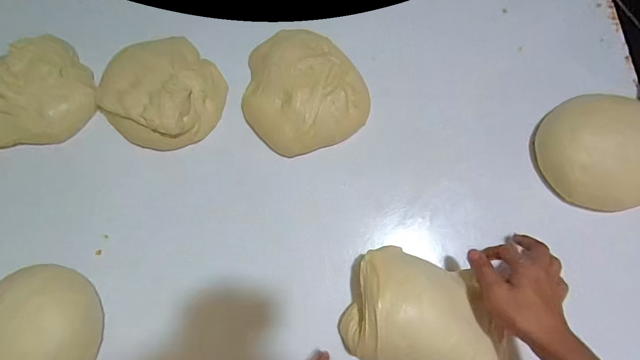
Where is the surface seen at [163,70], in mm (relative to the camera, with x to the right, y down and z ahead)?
(-249, -174, 573)

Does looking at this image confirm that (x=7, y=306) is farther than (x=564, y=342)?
Yes

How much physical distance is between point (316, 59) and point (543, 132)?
0.368 meters

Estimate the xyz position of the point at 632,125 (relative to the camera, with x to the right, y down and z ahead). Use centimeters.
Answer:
(43.3, -7.5, 50.0)

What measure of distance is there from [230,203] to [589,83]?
72.2cm

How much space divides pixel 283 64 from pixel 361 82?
12.8 centimetres

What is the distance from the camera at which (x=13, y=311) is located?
45.2 centimetres

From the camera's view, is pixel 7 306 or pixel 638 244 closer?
pixel 7 306

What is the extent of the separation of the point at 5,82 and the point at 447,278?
74.4cm

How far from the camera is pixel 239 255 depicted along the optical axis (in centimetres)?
81.2

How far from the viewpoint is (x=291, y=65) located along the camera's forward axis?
1.840ft

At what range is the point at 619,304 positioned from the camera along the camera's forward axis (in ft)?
1.755

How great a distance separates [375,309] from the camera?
0.449 metres

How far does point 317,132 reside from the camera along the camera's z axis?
0.551 meters

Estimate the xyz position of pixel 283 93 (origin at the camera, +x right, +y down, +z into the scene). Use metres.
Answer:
(-0.056, -0.132, 0.550)

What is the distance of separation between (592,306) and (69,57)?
95.0cm

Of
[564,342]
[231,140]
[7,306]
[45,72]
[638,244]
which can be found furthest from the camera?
[231,140]

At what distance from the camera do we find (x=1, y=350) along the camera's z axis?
17.82 inches

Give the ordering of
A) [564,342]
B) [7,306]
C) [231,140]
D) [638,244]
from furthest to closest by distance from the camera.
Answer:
[231,140] → [638,244] → [7,306] → [564,342]

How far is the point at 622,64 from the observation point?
0.595m

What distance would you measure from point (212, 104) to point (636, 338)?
0.735m

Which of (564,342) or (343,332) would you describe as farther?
(343,332)

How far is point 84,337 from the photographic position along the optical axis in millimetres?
510
